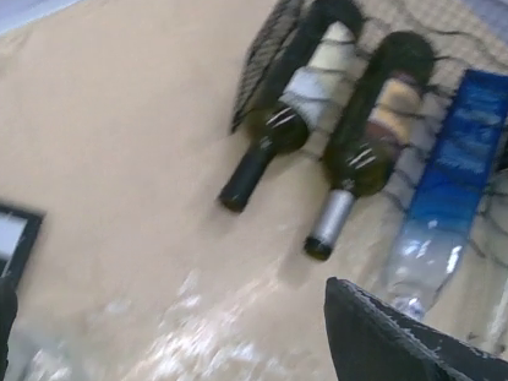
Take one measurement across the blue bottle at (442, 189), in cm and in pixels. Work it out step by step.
Actual size: about 5.8 cm
Edges: (418, 180), (477, 203)
Apparent size = sqrt((477 - 418)^2 + (203 - 180)^2) = 63 px
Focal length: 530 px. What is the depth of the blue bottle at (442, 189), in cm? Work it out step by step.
Distance from the camera = focal length * actual size / apparent size = 530 * 5.8 / 63 = 48.8 cm
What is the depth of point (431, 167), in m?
0.535
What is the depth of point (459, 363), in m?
0.086
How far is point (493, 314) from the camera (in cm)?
49.8
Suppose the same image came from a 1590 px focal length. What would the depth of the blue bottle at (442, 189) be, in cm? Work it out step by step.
Distance from the camera = focal length * actual size / apparent size = 1590 * 5.8 / 63 = 146.4 cm
